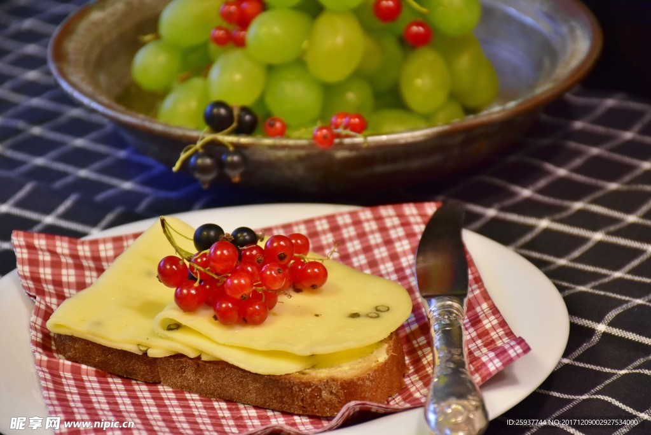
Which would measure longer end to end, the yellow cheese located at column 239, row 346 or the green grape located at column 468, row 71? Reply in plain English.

It's the yellow cheese.

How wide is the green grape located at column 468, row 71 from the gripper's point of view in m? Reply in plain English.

Somewhere near 0.020 metres.

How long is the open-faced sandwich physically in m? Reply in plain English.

I'd guess 0.118 metres.

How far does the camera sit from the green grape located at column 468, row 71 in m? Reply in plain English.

0.523 metres, roughly.

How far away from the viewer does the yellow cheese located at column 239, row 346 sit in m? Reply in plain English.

0.383 metres, roughly.

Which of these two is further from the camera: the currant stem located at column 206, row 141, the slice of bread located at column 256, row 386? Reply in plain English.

Probably the currant stem.

